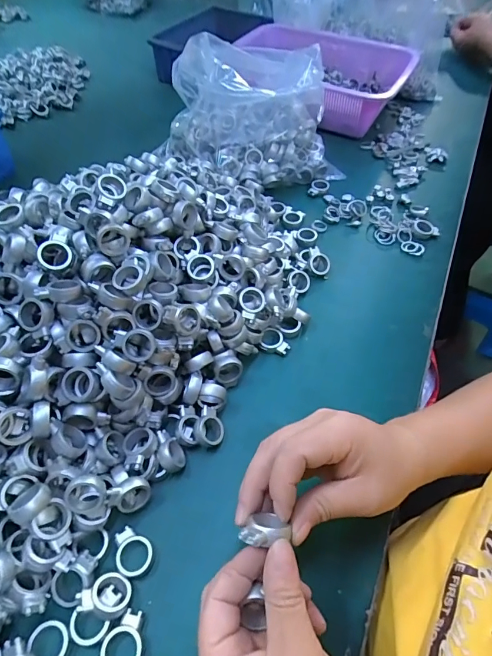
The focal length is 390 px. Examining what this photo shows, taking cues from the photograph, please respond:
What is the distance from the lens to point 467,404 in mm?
300

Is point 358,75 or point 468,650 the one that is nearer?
point 468,650

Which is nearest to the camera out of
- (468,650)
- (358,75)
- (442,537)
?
(468,650)

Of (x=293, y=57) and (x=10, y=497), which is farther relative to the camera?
(x=293, y=57)

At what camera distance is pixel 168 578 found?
28.2 cm

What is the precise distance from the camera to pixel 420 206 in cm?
52.4

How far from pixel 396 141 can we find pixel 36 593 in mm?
691

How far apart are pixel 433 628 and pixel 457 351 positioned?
43.97 inches

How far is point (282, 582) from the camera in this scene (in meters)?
0.206

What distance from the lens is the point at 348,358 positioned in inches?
15.81

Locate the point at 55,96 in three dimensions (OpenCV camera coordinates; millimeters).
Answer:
(-337, -408, 695)

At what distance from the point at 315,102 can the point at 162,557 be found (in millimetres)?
515

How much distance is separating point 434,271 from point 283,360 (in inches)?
8.82

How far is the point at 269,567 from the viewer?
213 mm

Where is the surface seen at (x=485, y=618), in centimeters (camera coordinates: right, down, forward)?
(11.0, 13.3, 18.1)

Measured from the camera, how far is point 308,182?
56.6cm

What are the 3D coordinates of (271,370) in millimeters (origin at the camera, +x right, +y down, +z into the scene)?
(24, 41, 382)

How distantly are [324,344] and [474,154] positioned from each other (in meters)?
0.425

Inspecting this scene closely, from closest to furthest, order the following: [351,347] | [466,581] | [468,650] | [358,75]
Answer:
[468,650]
[466,581]
[351,347]
[358,75]

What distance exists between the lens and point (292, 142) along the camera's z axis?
0.540 metres

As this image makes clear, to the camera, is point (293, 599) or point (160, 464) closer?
point (293, 599)

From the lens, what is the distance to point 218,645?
0.635ft

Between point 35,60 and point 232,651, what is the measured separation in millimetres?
949
